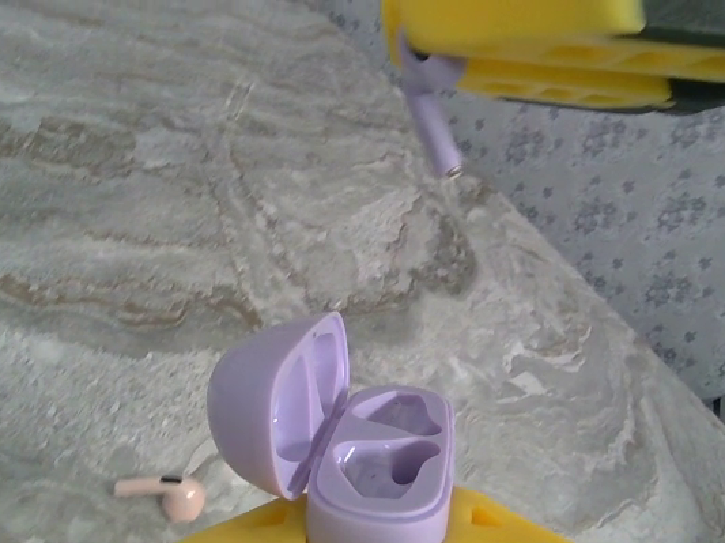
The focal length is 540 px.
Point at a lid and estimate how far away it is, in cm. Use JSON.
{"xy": [278, 391], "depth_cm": 7.2}
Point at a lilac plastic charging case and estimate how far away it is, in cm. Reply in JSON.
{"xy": [372, 455], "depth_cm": 8.5}
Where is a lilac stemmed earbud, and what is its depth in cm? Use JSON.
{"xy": [429, 74], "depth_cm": 10.0}
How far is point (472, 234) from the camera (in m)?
0.484
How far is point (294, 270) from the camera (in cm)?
32.4
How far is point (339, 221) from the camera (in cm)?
38.1
